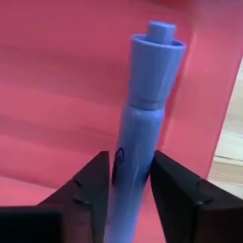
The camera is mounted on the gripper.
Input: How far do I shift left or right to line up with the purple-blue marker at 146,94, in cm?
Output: Right by 0.3cm.
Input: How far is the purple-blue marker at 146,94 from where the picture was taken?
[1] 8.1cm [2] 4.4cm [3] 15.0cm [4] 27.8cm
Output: [1]
